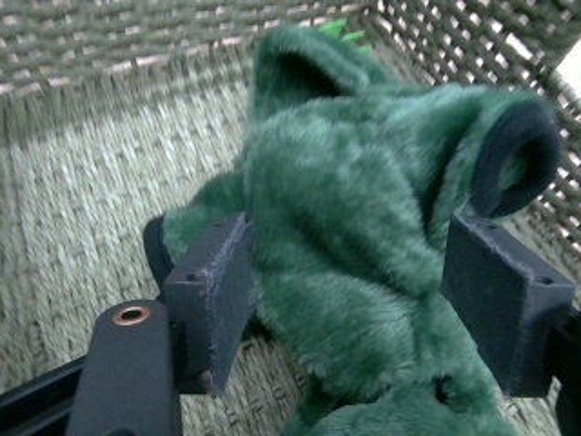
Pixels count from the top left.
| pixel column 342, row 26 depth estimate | 11.1in |
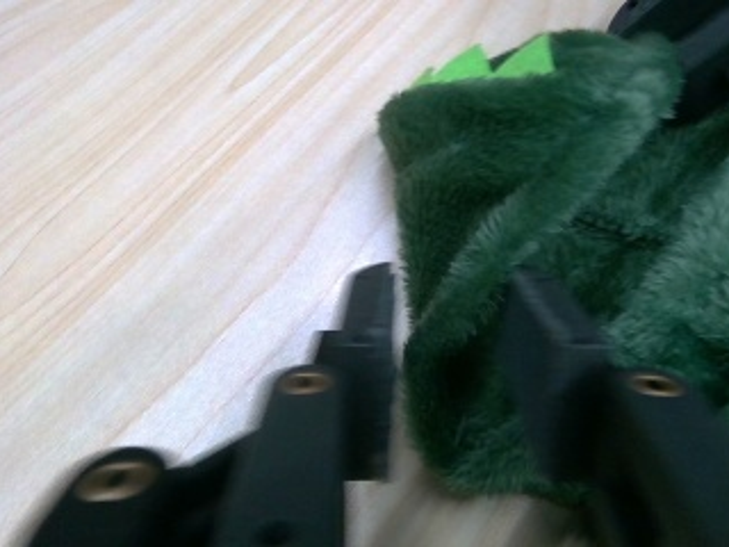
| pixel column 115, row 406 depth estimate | 4.8in |
